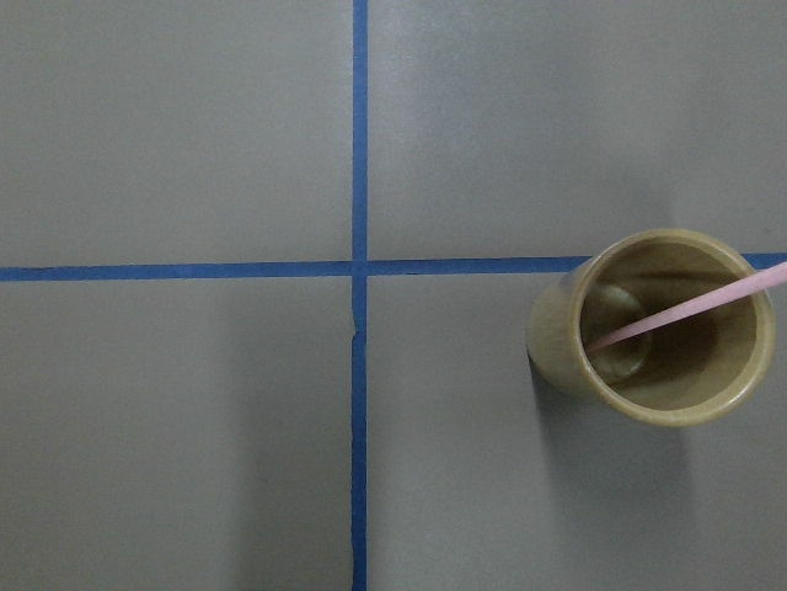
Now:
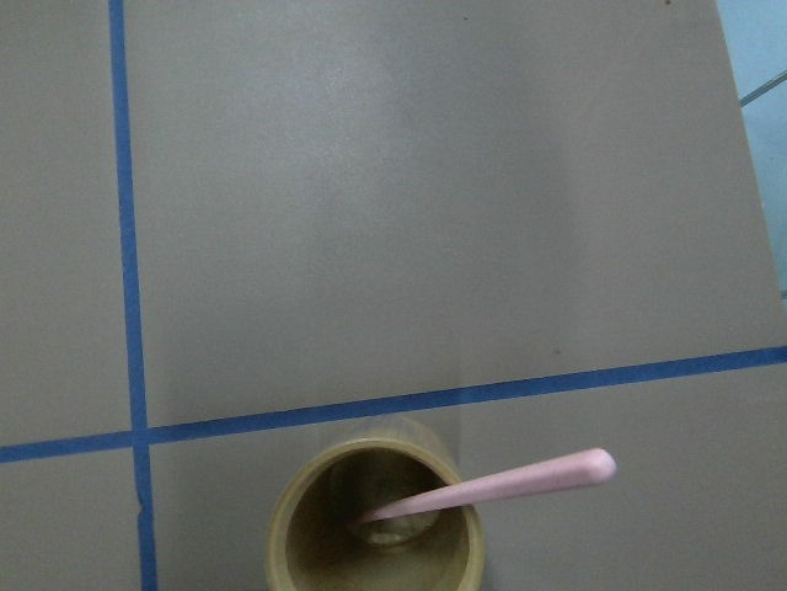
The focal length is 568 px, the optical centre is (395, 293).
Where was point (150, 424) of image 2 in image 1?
[370, 257]
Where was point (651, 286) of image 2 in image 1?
out of view
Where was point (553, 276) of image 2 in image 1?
[771, 159]
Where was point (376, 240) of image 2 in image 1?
[599, 109]
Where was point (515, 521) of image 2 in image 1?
hidden
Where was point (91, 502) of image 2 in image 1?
[311, 321]
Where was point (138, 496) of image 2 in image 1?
[354, 320]
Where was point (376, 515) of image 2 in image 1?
[616, 337]
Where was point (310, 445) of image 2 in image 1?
[518, 291]
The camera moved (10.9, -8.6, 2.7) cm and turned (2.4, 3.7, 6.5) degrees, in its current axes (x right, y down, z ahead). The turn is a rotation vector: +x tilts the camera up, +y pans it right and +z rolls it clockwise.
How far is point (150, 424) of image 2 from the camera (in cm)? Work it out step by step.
In image 1: (370, 257)
Lens distortion: small
Without the rotation = (370, 257) rotated by (-2.4, -3.7, -6.5) degrees = (331, 286)
Parallax in x = 331 - 150 = 181 px
Pixels from centre = 331 - 395 = -64 px
Depth = (focal length * move right - pixels from centre * move ahead) / parallax = (568 * 10.9 - (-64) * 2.7) / 181 = (6191.2 - (-172.8)) / 181 = 6364 / 181 = 35.2 cm
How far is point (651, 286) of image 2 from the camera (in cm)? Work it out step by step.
In image 1: out of view, so can't triangulate
Estimated depth: about 35.5 cm
